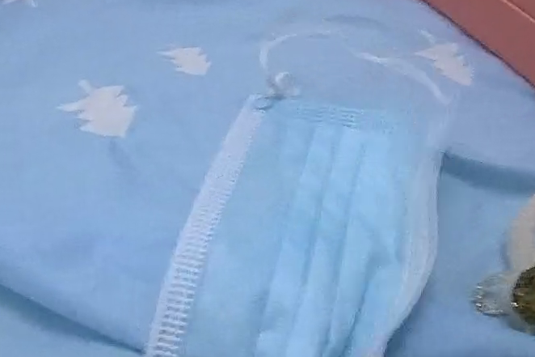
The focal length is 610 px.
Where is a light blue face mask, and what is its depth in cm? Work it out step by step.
Pixel: (308, 240)
Edges: (168, 274), (412, 305)
Size in the image = √((412 − 168)² + (305 − 274)²) = 246 px
Actual size ≈ 7.4 cm
Depth = focal length × actual size / size in the image = 610 × 7.4 / 246 = 18.3 cm
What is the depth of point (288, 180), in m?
0.206
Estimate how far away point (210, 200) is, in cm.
20.0
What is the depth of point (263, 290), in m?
0.177
